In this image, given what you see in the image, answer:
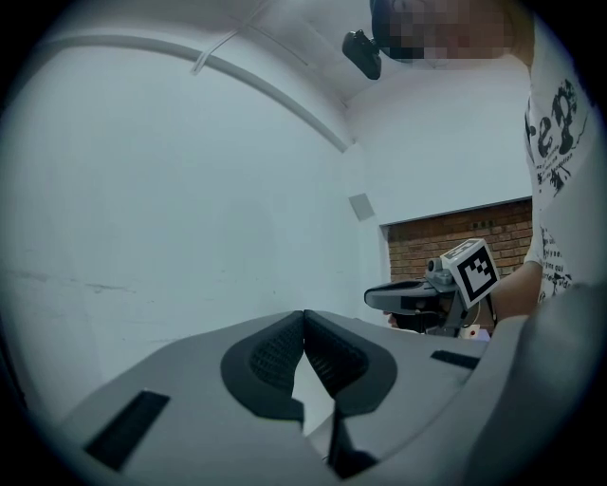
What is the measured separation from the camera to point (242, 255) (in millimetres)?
502

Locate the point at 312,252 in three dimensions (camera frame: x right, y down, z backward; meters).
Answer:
(0.042, 0.058, -0.762)

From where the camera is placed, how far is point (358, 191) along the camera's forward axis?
3.715ft

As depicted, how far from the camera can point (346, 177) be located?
1184 millimetres

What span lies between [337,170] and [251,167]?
2.541 feet

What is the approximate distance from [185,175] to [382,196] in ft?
4.30

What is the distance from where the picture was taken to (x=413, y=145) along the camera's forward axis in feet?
3.06

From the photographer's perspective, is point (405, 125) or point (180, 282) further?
point (405, 125)

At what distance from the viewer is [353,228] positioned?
1.13m

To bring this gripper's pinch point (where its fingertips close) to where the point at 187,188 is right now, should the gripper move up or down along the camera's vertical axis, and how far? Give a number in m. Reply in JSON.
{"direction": "up", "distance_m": 0.234}

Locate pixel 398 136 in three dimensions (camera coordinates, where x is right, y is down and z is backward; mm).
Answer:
(877, -988, -1009)

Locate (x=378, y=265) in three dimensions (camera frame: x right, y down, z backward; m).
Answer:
(0.594, 0.186, -1.063)

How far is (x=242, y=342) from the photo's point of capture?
6.0 cm

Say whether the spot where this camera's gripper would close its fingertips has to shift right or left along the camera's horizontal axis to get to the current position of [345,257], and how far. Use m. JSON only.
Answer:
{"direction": "right", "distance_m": 0.283}

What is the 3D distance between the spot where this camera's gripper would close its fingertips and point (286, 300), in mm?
545

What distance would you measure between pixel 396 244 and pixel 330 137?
111.8 cm

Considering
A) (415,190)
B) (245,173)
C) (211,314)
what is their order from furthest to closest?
(415,190) → (245,173) → (211,314)

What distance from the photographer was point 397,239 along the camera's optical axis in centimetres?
115.6

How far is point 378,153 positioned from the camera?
1.14 metres

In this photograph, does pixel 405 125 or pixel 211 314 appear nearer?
pixel 211 314

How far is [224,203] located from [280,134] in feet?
1.84

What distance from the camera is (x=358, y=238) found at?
1.16 m

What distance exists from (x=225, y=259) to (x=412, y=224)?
1.38 m

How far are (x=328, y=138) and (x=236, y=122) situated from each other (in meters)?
0.85

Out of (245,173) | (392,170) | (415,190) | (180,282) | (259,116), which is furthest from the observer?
(392,170)

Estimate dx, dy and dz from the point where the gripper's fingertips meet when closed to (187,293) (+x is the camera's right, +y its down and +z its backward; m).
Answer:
(-0.369, 0.106, -0.244)
